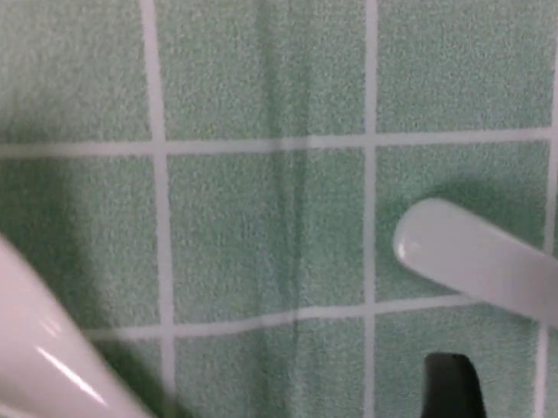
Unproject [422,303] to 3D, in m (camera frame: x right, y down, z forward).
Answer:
(0.033, 0.022, 0.156)

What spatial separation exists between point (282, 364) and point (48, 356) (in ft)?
0.16

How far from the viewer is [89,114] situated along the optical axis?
5.43 inches

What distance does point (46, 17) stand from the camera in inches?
5.26

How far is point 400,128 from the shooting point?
0.15m

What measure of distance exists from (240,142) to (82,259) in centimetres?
3.9

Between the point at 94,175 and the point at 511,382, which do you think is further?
the point at 511,382

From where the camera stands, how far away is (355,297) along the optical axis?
0.15 meters

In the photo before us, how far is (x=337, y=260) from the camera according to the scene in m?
0.15

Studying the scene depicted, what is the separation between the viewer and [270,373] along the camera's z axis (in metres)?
0.15

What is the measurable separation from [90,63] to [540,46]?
95mm

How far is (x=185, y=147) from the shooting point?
14.2cm

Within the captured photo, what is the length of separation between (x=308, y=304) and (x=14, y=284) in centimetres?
5.9

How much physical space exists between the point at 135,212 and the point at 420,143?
0.06m

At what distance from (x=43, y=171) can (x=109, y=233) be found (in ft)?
0.06

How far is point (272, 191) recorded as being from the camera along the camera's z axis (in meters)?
0.15

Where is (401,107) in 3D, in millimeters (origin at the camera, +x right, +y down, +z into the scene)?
(27, -22, 148)

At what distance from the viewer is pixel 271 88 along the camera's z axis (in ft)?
0.47

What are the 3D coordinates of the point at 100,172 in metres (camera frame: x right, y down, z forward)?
(-0.035, -0.007, 0.140)
